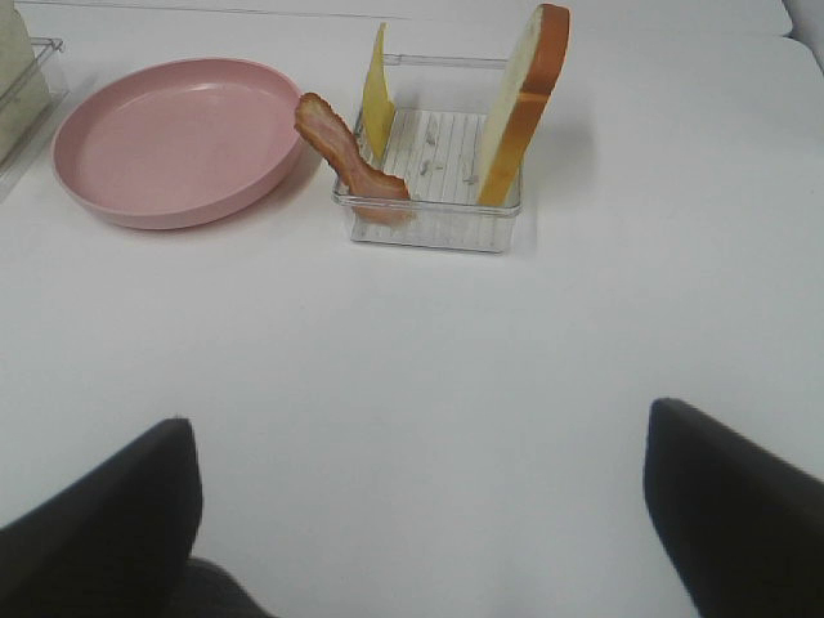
Query: Which way — left or right — should the gripper slide to line up with the bacon strip at (322, 128)?
Result: left
Query: Looking at this wrist camera image, in which direction, left or right, would the slice at (536, 61) have to be shifted to sit in line with the gripper?
Result: left
